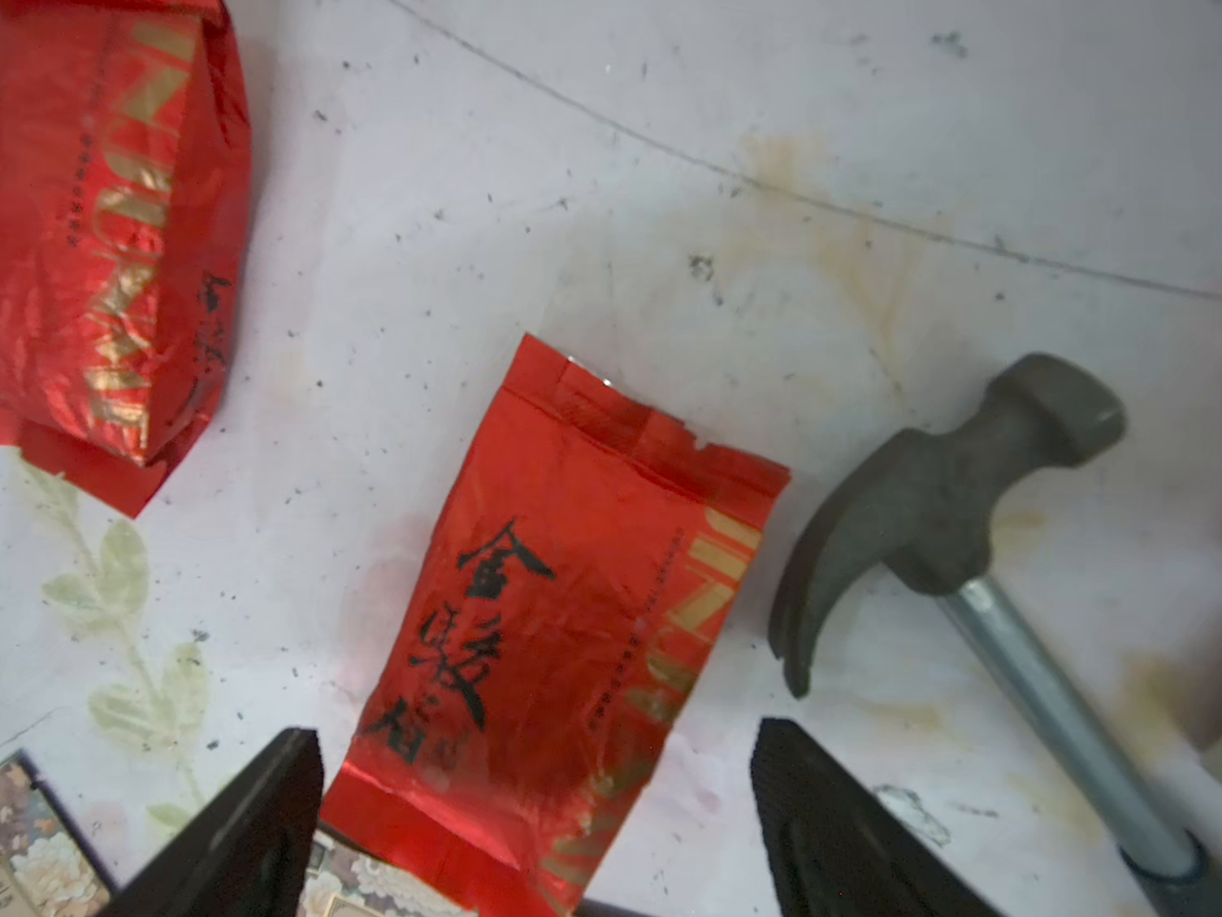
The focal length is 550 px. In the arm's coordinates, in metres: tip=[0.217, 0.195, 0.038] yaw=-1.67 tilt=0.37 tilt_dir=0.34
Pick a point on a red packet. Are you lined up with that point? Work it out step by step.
Red packet: at (596, 539)
Going straight down, the gripper lands at: (534, 754)
Gap right in the image ≈ 0.010 m
Gap up in the image ≈ 0.035 m
Image right, in the arm's axes = (cos(yaw), sin(yaw)) = (cos(-1.67), sin(-1.67)) = (-0.099, -0.995)
Image up, in the arm's axes = (-sin(yaw), cos(yaw)) = (0.995, -0.099)
Move = gap right × image right + gap up × image up = 0.010 × (-0.099, -0.995) + 0.035 × (0.995, -0.099) = (0.034, -0.013) m
Target = tip + move = (0.217, 0.195) + (0.034, -0.013) = (0.251, 0.182) m
Length of the move = √(0.034² + (-0.013)²) = 0.036 m
Lined up (within 0.02 m)? 0.036 ≥ 0.02, so no
